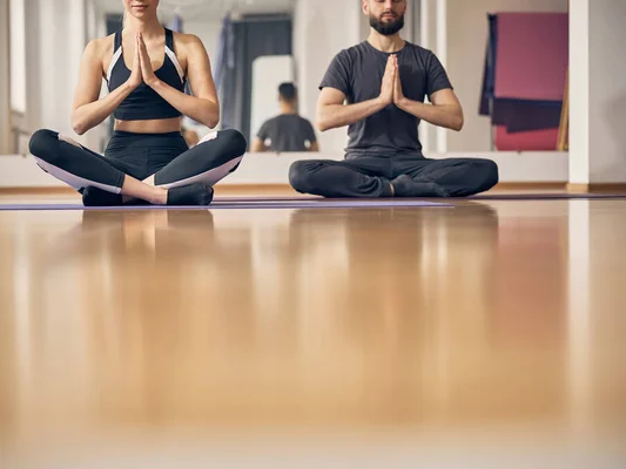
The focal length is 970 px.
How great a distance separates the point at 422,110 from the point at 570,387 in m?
3.28

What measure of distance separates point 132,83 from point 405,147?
1358mm

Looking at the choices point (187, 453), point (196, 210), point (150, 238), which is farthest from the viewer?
point (196, 210)

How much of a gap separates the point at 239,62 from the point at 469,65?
1.52m

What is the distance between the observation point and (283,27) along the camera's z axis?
5.99 meters

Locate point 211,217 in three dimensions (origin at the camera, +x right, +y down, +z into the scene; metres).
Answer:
(-0.24, -0.04, 2.26)

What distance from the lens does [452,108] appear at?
376 centimetres

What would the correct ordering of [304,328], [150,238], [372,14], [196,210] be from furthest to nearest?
[372,14] > [196,210] > [150,238] > [304,328]

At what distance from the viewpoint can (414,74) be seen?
12.7ft

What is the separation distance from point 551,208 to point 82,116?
144cm

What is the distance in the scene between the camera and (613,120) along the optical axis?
536 cm

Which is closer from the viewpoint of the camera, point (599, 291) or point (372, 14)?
point (599, 291)

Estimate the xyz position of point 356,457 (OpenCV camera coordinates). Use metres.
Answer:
(0.01, 0.08, 0.33)

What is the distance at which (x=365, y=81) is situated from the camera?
384cm

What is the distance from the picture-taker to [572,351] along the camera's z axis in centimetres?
51

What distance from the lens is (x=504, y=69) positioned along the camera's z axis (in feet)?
21.3

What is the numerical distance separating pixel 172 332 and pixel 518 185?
607 centimetres

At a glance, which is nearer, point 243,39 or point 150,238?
point 150,238

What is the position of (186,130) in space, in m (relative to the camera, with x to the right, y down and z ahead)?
(-0.73, -0.60, 5.52)

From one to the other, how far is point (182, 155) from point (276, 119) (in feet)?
10.5

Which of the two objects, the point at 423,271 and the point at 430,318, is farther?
the point at 423,271

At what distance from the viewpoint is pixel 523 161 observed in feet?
21.5

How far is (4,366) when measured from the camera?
0.48m
